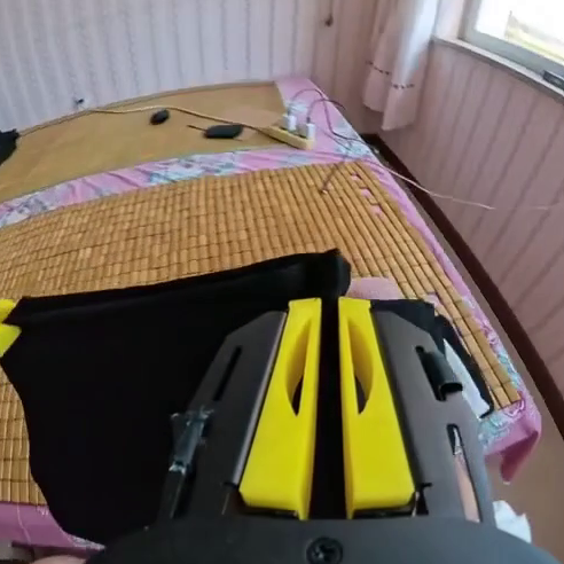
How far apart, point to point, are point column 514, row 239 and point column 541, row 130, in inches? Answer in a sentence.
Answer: Point column 514, row 239 and point column 541, row 130 are 16.6 inches apart.
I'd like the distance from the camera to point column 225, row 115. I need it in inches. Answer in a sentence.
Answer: From where the picture was taken, point column 225, row 115 is about 49.1 inches away.
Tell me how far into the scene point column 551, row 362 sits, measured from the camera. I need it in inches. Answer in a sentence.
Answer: The photo places point column 551, row 362 at a depth of 33.7 inches.
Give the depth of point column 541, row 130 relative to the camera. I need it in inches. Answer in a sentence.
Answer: The distance between the camera and point column 541, row 130 comes out to 30.0 inches.
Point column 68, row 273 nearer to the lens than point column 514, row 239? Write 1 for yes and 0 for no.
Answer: 1
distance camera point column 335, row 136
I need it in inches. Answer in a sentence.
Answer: The z-distance from the camera to point column 335, row 136 is 41.8 inches.
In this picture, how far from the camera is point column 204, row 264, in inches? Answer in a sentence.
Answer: Looking through the camera, point column 204, row 264 is about 26.4 inches away.
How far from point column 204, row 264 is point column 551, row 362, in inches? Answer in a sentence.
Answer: The straight-line distance between point column 551, row 362 and point column 204, row 264 is 46.4 inches.
